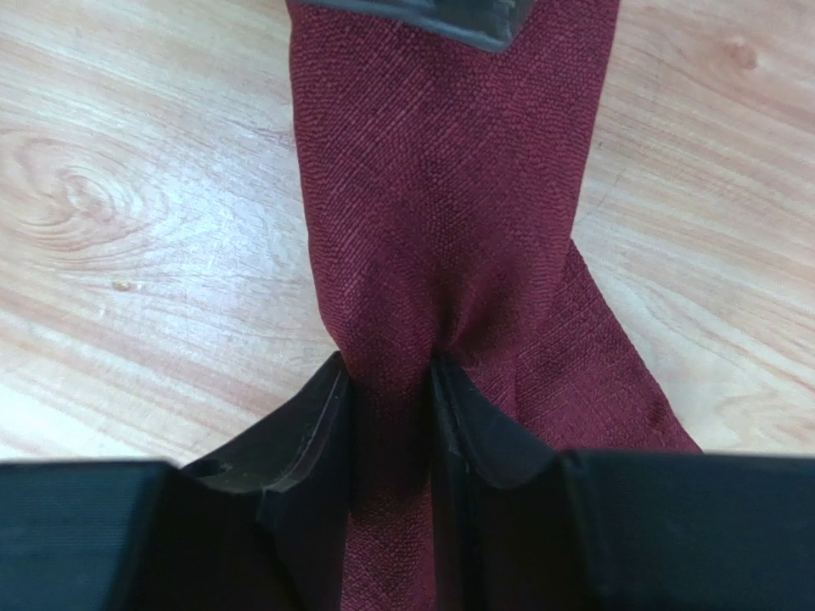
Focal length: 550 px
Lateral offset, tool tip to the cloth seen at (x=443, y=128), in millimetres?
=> 12 mm right
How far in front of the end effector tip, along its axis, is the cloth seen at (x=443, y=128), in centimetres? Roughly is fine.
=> 2 cm
